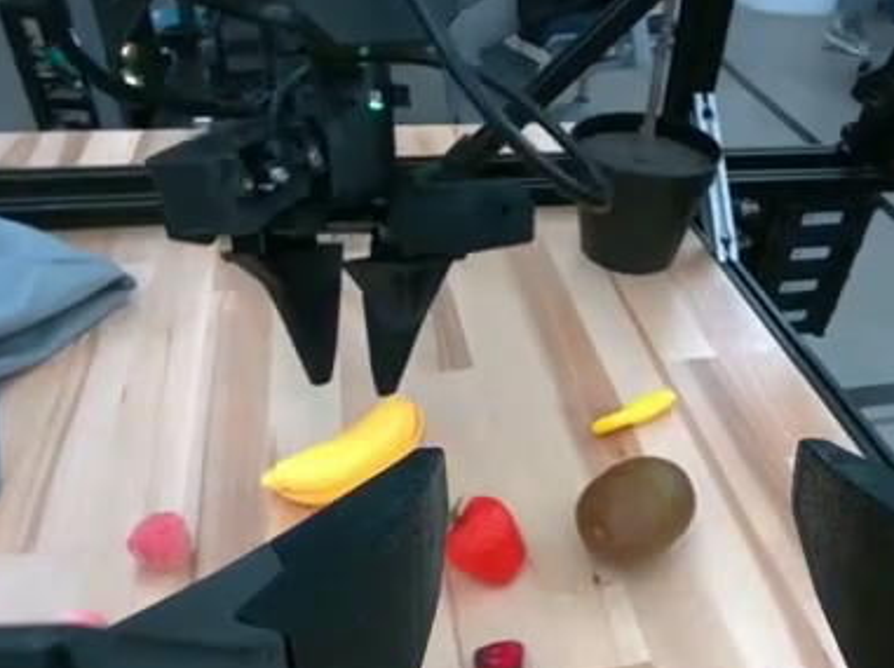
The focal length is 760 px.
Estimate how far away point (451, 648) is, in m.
0.362
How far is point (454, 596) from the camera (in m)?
0.384
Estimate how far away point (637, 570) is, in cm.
40.8
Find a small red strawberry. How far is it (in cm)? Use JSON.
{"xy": [484, 551], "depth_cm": 37.9}
